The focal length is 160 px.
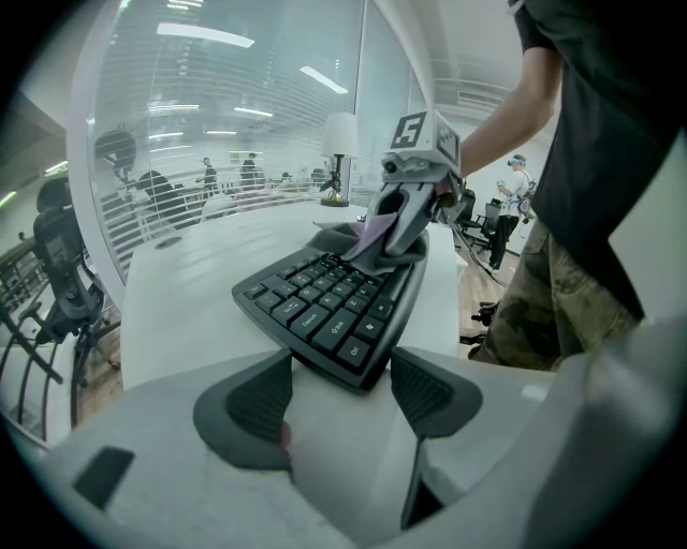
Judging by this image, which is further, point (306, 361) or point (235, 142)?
point (235, 142)

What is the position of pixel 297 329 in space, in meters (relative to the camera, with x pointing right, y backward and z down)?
(-0.032, -0.105, 0.039)

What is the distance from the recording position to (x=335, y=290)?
0.145 m

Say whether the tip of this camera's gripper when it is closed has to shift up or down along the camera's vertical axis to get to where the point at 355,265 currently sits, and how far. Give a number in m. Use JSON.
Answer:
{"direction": "up", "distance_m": 0.061}

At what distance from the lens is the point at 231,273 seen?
0.184 meters

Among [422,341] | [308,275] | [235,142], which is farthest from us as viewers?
[235,142]

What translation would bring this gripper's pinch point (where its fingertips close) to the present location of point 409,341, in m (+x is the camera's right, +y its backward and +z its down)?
(0.049, -0.022, 0.008)

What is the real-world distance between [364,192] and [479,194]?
10.765ft

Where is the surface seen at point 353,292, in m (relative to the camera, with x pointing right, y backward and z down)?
(0.009, -0.150, 0.019)

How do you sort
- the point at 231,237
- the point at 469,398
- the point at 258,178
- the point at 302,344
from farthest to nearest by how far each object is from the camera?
1. the point at 258,178
2. the point at 231,237
3. the point at 302,344
4. the point at 469,398

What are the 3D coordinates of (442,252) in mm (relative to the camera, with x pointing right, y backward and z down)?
(220, -330, -44)

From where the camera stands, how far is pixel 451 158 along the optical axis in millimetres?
152

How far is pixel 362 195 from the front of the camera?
1.050 metres

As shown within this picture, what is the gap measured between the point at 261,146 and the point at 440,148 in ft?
1.878

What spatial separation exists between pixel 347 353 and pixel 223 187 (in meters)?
0.571

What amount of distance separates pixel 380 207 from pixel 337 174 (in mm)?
524

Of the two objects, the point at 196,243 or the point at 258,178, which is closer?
the point at 196,243

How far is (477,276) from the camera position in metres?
1.891

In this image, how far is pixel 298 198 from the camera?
2.184ft

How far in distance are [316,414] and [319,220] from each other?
42.6 cm

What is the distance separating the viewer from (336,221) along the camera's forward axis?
0.439 m

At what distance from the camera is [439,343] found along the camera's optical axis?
12.9 cm

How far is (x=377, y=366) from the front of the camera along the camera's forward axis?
97mm

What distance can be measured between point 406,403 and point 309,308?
90 mm

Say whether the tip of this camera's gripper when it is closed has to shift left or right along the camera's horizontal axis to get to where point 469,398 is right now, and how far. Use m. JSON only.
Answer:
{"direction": "right", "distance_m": 0.031}

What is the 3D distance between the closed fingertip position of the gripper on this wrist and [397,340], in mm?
35
